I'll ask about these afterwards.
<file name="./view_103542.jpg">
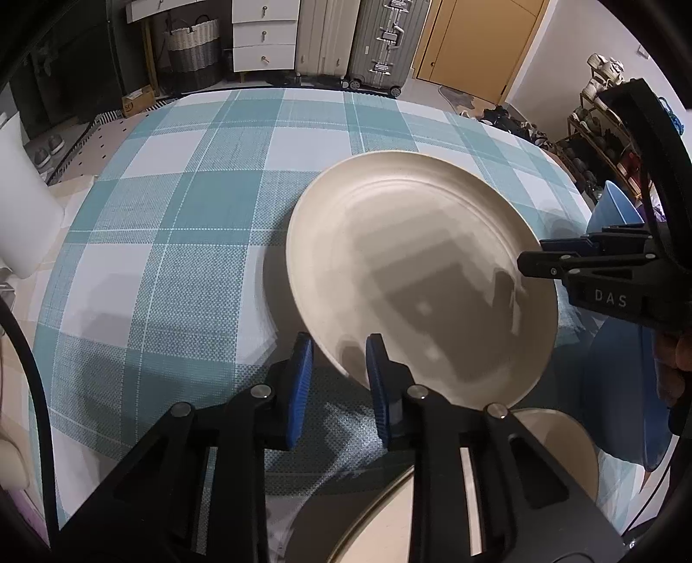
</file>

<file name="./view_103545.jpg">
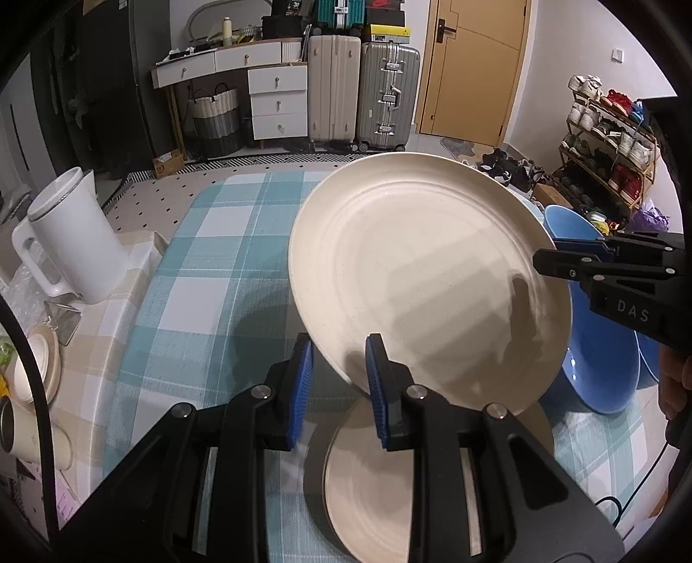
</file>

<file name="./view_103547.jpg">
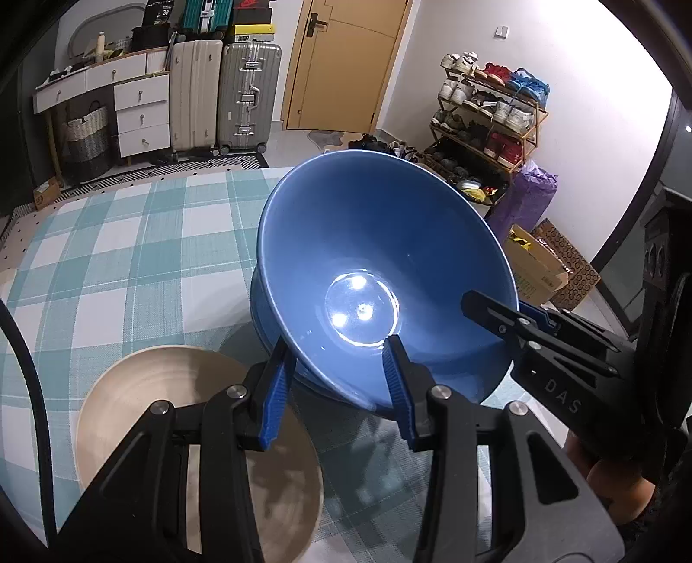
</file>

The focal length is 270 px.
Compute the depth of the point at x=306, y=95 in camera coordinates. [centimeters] about 223.3 centimetres
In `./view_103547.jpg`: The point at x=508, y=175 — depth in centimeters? about 141.8 centimetres
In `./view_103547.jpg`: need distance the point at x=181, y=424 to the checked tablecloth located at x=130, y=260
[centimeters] about 38.8 centimetres
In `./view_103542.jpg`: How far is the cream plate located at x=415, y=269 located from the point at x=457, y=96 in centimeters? about 264.8 centimetres
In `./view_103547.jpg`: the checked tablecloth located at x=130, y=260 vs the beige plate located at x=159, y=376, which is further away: the checked tablecloth
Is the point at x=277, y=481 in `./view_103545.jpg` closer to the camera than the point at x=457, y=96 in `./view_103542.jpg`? yep
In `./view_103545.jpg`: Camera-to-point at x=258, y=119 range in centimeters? about 167.0 centimetres
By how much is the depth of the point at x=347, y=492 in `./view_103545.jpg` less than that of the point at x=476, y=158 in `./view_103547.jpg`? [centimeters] 151.4 centimetres
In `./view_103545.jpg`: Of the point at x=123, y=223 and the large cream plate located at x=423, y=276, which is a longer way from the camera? the point at x=123, y=223
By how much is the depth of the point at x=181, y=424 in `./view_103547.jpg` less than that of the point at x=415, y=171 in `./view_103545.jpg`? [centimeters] 15.4 centimetres
